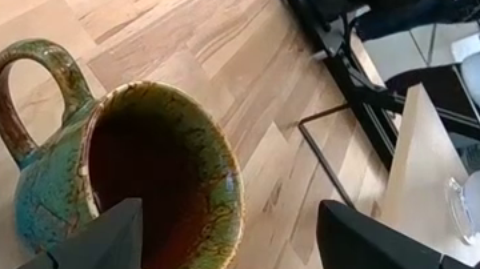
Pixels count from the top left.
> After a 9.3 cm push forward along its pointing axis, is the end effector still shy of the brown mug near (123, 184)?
yes
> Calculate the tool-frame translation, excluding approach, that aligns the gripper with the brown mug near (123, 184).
left 0.058 m, then down 0.060 m
